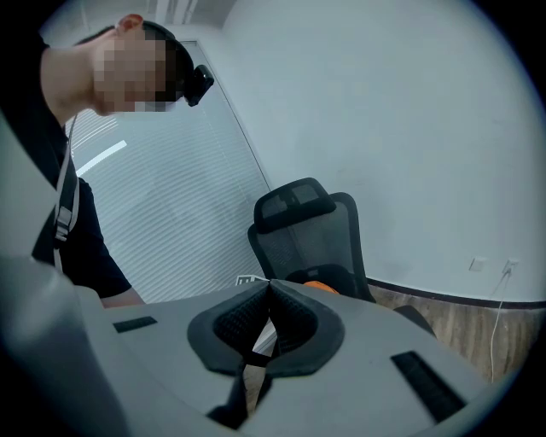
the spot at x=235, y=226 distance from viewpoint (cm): 64.9
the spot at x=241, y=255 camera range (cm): 66.6
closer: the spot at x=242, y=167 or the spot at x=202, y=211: spot at x=202, y=211
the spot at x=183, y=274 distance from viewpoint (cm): 50.1
